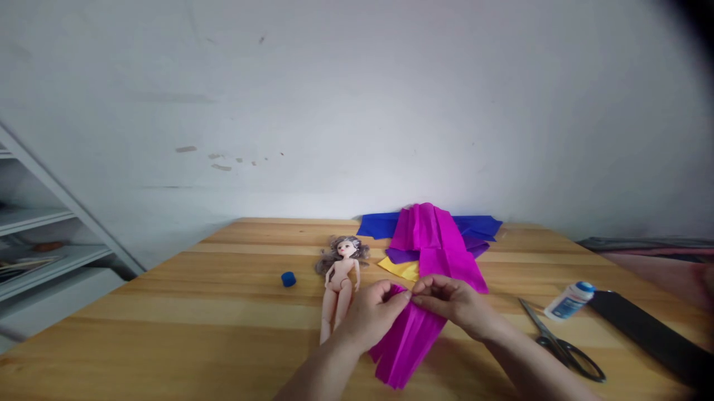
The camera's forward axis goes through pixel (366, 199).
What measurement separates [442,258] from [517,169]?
544 mm

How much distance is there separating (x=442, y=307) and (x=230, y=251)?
57.9cm

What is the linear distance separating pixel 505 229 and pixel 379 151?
0.591m

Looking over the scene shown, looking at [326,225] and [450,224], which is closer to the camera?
[450,224]

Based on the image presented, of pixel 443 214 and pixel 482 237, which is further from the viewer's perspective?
pixel 443 214

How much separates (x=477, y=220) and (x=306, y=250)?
0.581m

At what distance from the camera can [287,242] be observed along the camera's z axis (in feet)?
1.845

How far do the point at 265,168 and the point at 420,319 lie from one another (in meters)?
0.688

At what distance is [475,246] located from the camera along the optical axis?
52.1 centimetres

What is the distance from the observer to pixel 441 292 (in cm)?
27.1

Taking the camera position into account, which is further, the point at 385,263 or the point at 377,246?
the point at 377,246

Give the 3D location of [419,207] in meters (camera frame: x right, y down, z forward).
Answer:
(0.196, 0.038, 0.653)

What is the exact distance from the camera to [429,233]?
539 millimetres

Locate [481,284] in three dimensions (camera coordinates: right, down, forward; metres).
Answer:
(0.253, 0.250, 0.385)

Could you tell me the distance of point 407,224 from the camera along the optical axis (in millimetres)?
600

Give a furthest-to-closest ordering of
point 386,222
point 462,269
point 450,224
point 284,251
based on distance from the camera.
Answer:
point 386,222, point 450,224, point 284,251, point 462,269

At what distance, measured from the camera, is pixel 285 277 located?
1.289 ft

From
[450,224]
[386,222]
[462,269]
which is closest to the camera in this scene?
[462,269]

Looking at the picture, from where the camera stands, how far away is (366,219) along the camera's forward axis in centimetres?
68.3

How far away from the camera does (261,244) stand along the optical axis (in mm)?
552

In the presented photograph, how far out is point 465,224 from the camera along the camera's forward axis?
1.943ft

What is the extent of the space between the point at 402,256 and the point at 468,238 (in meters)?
0.231

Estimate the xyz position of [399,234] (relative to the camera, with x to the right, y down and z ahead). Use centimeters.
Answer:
(10.9, 15.2, 57.5)
